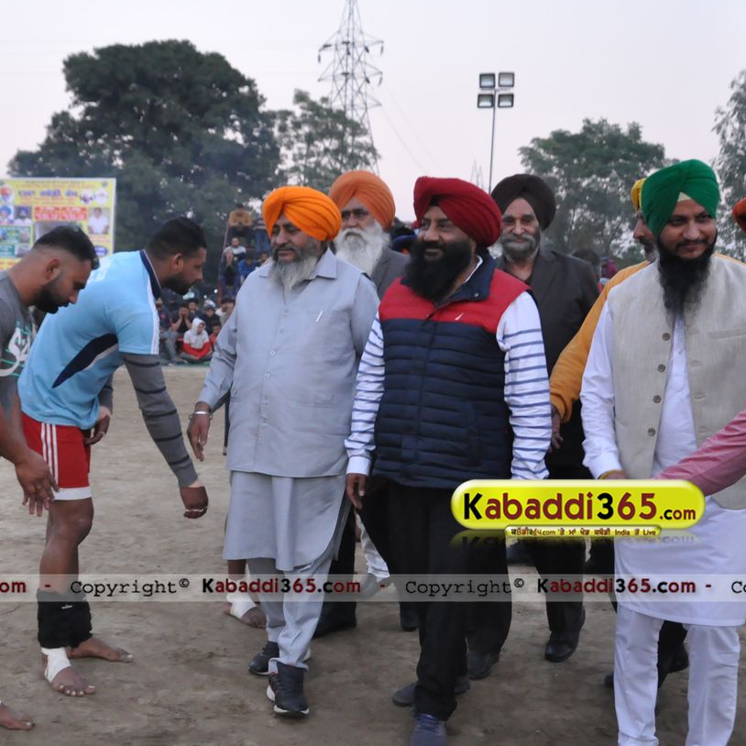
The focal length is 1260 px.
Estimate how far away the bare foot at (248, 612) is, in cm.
523.7
